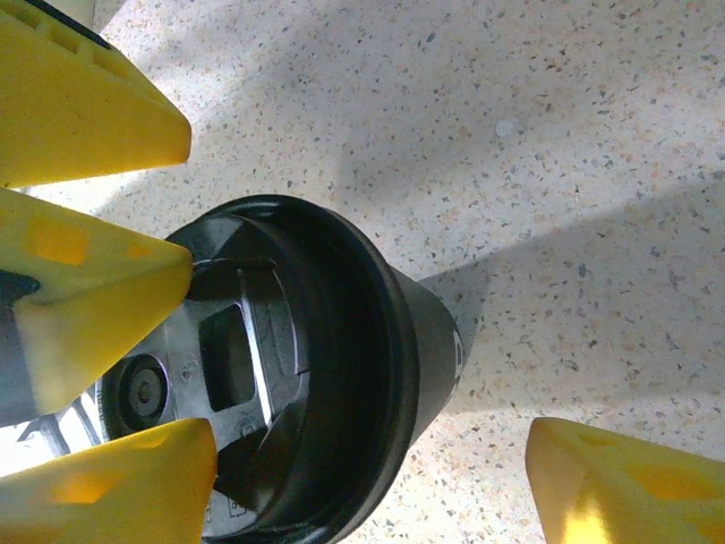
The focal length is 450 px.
forward distance from fingertips along the gripper's axis to the lid near (239, 363) ... 1.0 cm
the lid near (239, 363) alignment move from the tool axis ... left by 2.9 cm and up by 1.3 cm
